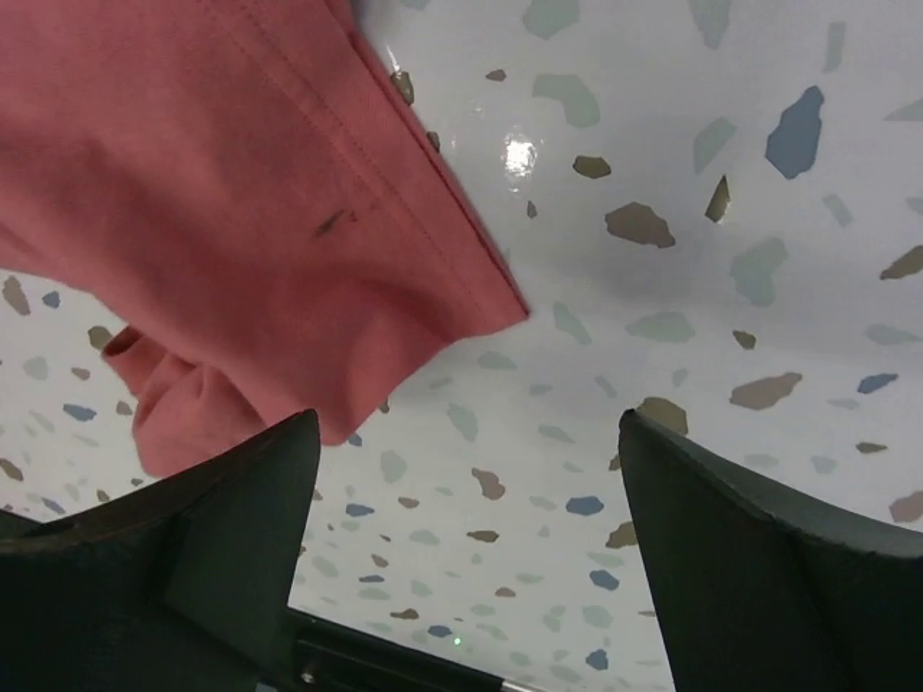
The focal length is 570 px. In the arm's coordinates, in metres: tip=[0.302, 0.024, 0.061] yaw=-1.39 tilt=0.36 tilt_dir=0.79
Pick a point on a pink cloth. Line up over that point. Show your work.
Pink cloth: pixel (219, 169)
Where the gripper would land: (501, 324)
Gap right in the image: about -0.079 m
Gap up in the image: about 0.053 m
Image right, in the arm's axes = (cos(yaw), sin(yaw)) = (cos(-1.39), sin(-1.39)) = (0.180, -0.984)
Image up, in the arm's axes = (-sin(yaw), cos(yaw)) = (0.984, 0.180)
Move = gap right * image right + gap up * image up = -0.079 * (0.180, -0.984) + 0.053 * (0.984, 0.180) = (0.038, 0.087) m
Goal = tip + move = (0.302, 0.024) + (0.038, 0.087) = (0.340, 0.111) m
Length of the move = sqrt(0.038^2 + 0.087^2) = 0.095 m
Lined up before moving (within 0.02 m)? 0.095 >= 0.02, so no
